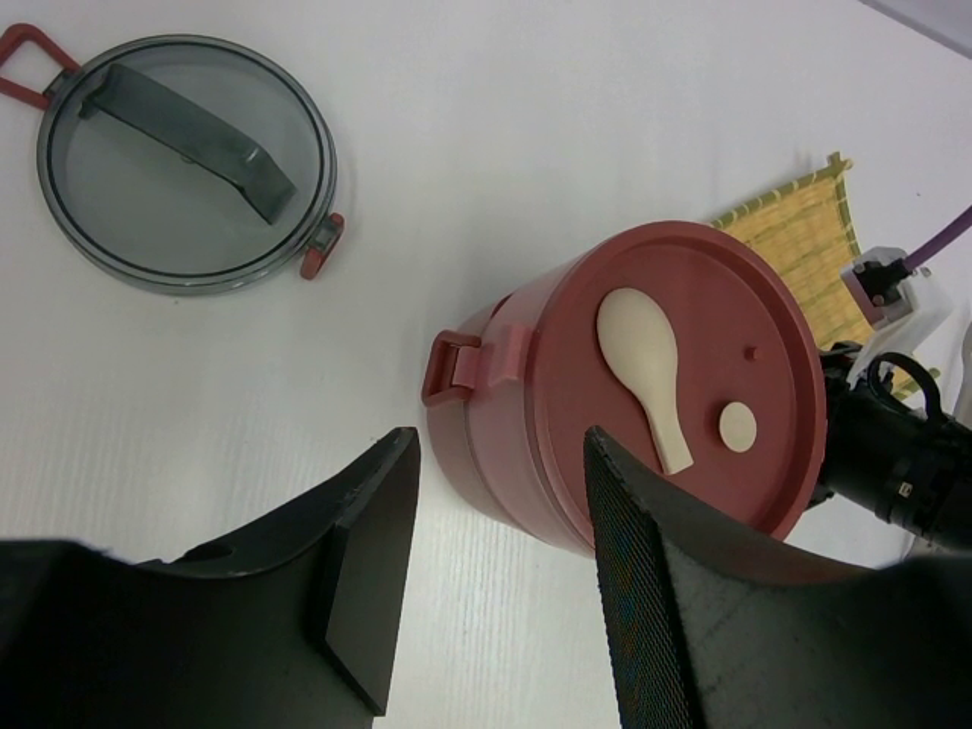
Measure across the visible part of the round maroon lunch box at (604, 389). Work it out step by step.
True size ≈ 18.1 cm
Edges: (426, 405), (821, 371)
Apparent size = √((821 - 426)² + (405 - 371)²) = 396 px
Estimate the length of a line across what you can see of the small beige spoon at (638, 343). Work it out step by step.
True size ≈ 6.1 cm
Edges: (612, 291), (681, 428)
Apparent size = √((681 - 612)² + (428 - 291)²) = 153 px
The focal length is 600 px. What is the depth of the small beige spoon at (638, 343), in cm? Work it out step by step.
Distance from the camera = focal length · true size / apparent size = 600 · 6.1 / 153 = 23.9 cm
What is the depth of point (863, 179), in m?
0.54
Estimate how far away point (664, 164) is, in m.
0.45
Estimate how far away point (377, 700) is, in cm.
10.5
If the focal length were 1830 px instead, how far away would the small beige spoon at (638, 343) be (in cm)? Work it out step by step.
Distance from the camera = focal length · true size / apparent size = 1830 · 6.1 / 153 = 73.0 cm
